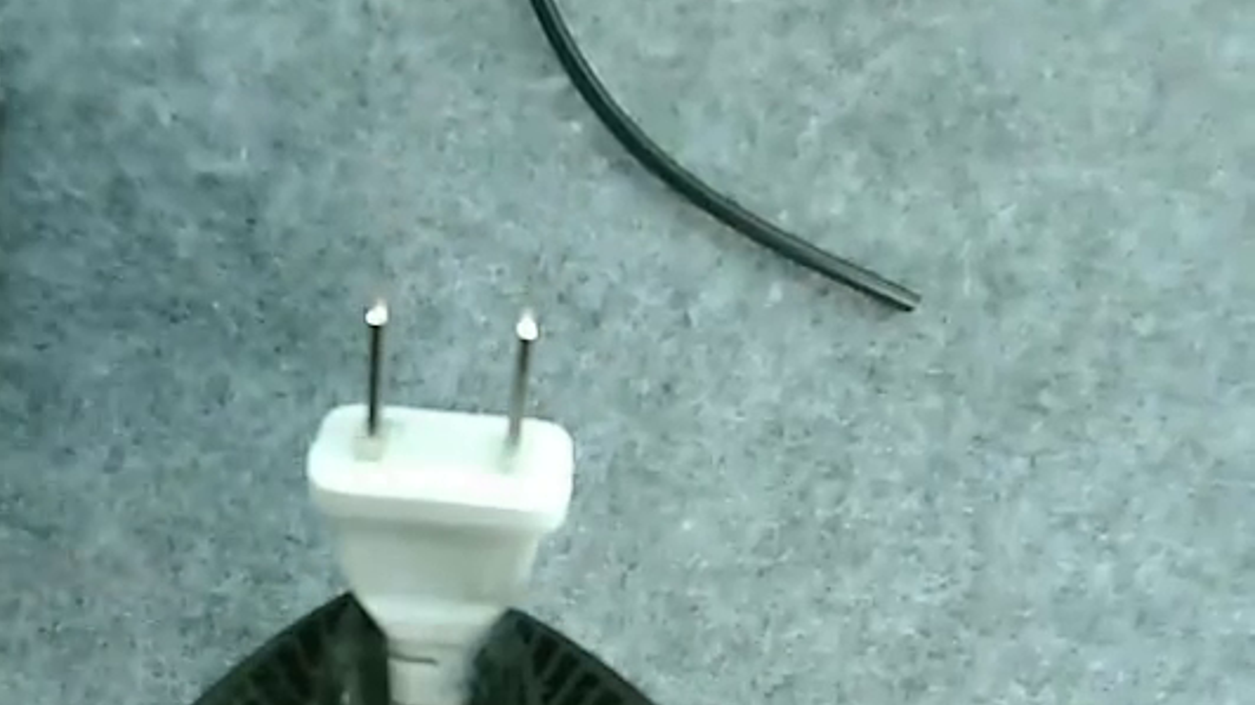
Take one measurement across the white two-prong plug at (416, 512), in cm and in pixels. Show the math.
Actual span ≈ 2.4 cm
Opposite edges: (308, 466), (531, 561)
Span in pixels = √((531 - 308)² + (561 - 466)²) = 242 px
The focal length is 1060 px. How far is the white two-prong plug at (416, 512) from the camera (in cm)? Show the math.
Depth = focal length × actual span / span in pixels = 1060 × 2.4 / 242 = 10.5 cm
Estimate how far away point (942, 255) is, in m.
0.18
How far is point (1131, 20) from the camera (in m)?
0.18
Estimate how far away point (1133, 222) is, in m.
0.18
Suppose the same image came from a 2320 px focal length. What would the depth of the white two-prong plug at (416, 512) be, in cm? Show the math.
Depth = focal length × actual span / span in pixels = 2320 × 2.4 / 242 = 23.0 cm
